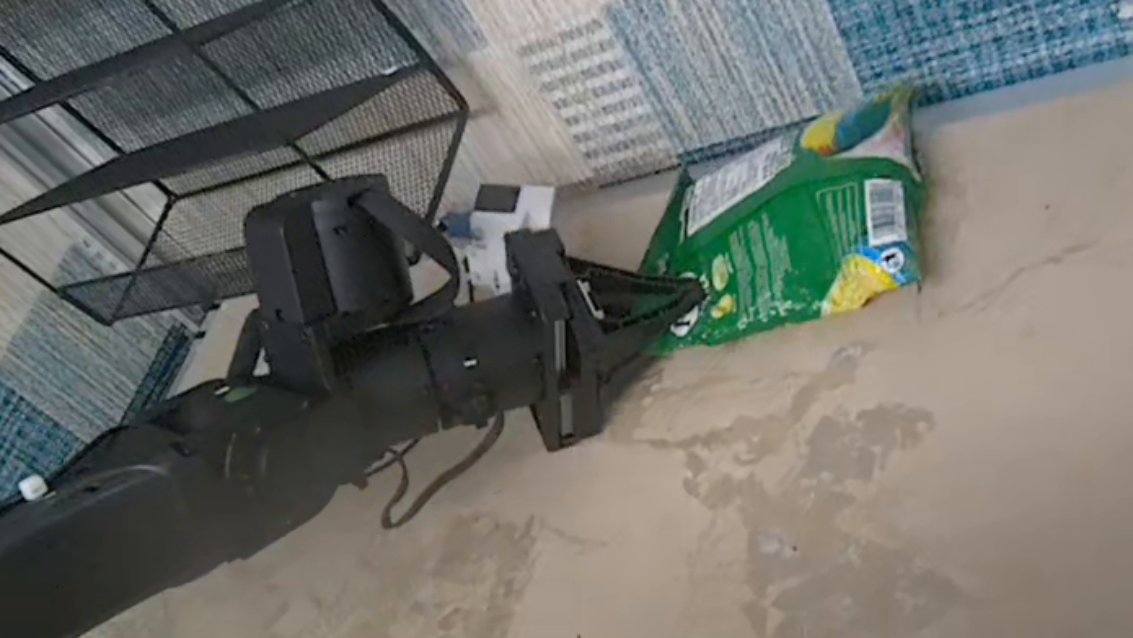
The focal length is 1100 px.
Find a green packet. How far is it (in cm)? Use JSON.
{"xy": [793, 219], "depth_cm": 57.9}
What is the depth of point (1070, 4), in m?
0.580
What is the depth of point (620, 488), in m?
0.582
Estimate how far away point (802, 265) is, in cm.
57.0
